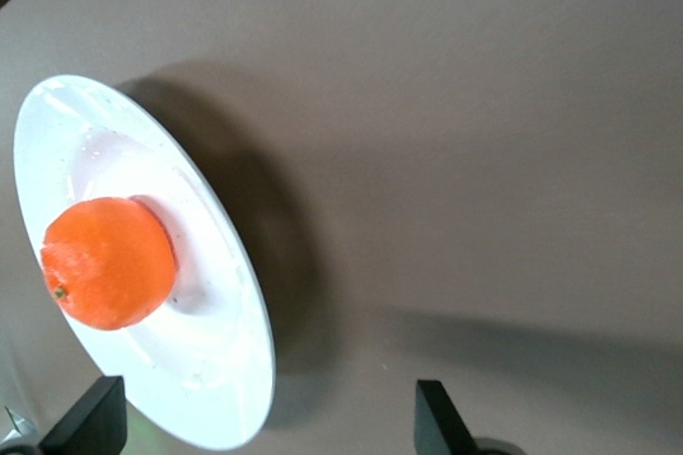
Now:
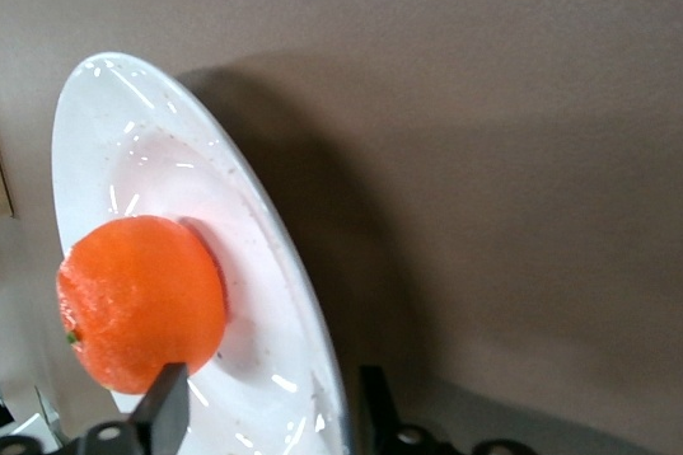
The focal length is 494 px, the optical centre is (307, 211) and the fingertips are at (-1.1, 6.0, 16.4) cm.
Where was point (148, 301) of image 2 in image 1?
[115, 252]
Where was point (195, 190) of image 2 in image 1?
[138, 170]
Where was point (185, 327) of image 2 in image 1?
[145, 268]
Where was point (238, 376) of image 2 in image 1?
[191, 312]
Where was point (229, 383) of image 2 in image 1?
[185, 319]
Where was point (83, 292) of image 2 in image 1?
[63, 254]
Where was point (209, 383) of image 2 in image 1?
[169, 323]
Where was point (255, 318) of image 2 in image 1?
[197, 260]
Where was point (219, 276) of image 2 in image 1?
[165, 233]
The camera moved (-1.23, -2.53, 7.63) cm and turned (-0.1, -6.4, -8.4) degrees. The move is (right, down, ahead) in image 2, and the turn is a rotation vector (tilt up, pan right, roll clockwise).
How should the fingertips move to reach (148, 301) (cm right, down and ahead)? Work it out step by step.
Match in image 1: (115, 252)
Lens distortion: small
With the camera's turn undone = (115, 252) rotated by (0.1, 6.4, 8.4) degrees = (172, 226)
Parallax in y = 226 - 301 = -75 px
Pixels from centre = 226 - 211 = 15 px
Depth = (focal length * move down - pixels from centre * move ahead) / parallax = (494 * (-2.53) - 15 * 7.63) / (-75) = (-1249.82 - 114.45) / (-75) = -1364.27 / (-75) = 18.2 cm
Right of the camera = (x - centre x) * depth / focal length = (148 - 307) * 18.2 / 494 = -5.9 cm
Down from the camera = (y - centre y) * depth / focal length = (301 - 211) * 18.2 / 494 = 3.3 cm
Offset = (right, down, depth) - fingertips = (-5.9, 3.3, 18.2) - (-1.1, 6.0, 16.4) = (-4.8, -2.7, 1.8) cm
Between the fingers? no
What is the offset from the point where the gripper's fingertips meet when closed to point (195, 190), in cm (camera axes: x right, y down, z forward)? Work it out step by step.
Match in image 1: (138, 170)
Lens distortion: small
With the camera's turn undone = (138, 170) rotated by (0.1, 6.4, 8.4) degrees = (205, 151)
Parallax in y = 151 - 190 = -39 px
Pixels from centre = 151 - 211 = -60 px
Depth = (focal length * move down - pixels from centre * move ahead) / parallax = (494 * (-2.53) - (-60) * 7.63) / (-39) = (-1249.82 - (-457.8)) / (-39) = -792.02 / (-39) = 20.3 cm
Right of the camera = (x - centre x) * depth / focal length = (195 - 307) * 20.3 / 494 = -4.6 cm
Down from the camera = (y - centre y) * depth / focal length = (190 - 211) * 20.3 / 494 = -0.9 cm
Offset = (right, down, depth) - fingertips = (-4.6, -0.9, 20.3) - (-1.1, 6.0, 16.4) = (-3.5, -6.9, 3.9) cm
Between the fingers? no
